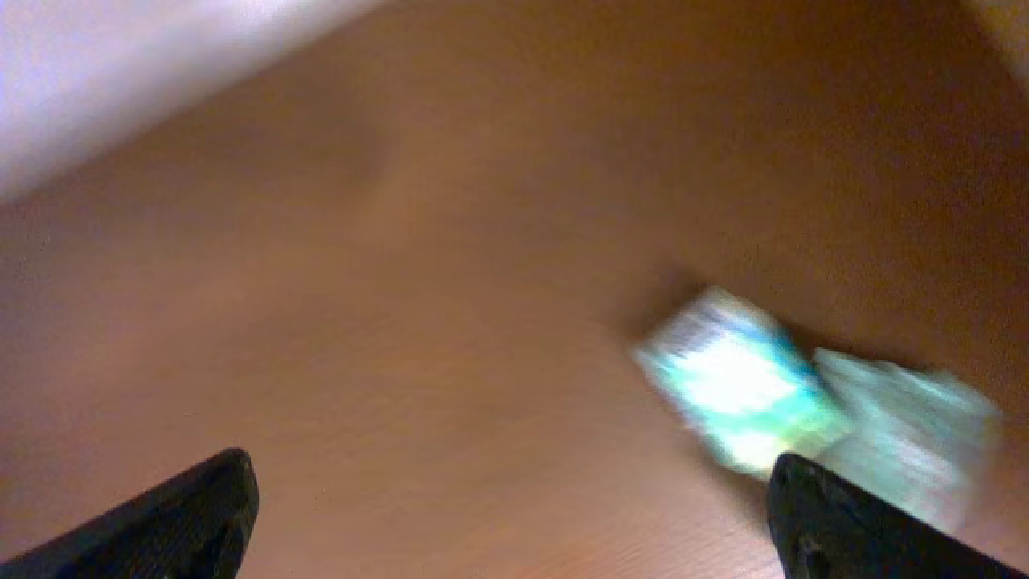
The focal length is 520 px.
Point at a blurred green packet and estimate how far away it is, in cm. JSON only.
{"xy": [742, 378], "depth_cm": 28.7}
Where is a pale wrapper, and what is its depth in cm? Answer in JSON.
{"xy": [917, 422], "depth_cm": 27.2}
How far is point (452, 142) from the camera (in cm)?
32.0
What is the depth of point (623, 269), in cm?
30.2
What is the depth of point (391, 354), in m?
0.307
